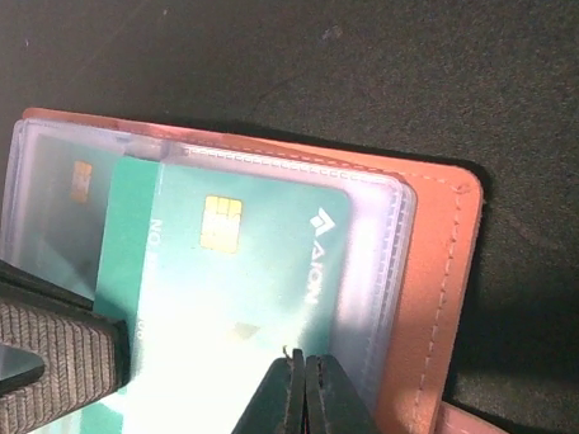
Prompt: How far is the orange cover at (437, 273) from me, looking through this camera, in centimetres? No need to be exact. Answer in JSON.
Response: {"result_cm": 8}

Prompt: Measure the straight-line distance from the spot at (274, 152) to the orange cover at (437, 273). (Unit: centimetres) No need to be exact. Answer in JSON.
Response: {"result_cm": 4}

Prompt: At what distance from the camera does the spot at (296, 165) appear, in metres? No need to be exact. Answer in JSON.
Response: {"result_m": 0.10}

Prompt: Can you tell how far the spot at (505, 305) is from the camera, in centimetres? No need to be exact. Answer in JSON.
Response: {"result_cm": 8}

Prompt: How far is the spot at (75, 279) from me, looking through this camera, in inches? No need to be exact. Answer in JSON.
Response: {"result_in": 5}

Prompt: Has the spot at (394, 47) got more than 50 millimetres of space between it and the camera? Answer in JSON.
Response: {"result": true}

